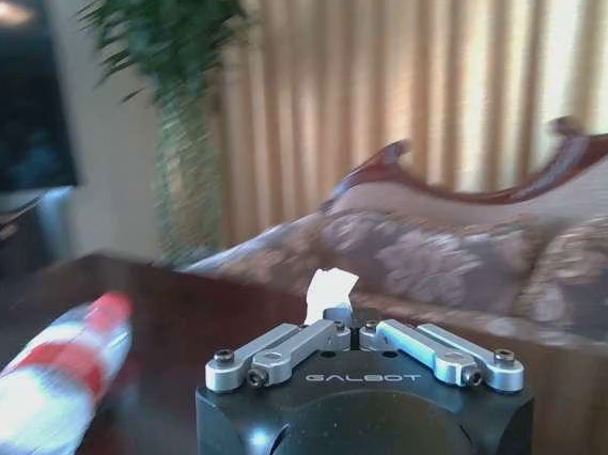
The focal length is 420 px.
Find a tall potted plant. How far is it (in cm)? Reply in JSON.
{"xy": [160, 17], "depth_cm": 172.9}
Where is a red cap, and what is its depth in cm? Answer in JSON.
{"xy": [111, 309], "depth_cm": 36.5}
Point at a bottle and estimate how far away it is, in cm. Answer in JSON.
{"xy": [47, 392], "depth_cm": 24.2}
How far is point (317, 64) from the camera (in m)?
2.279
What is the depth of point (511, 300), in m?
1.240
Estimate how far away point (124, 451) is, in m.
0.267
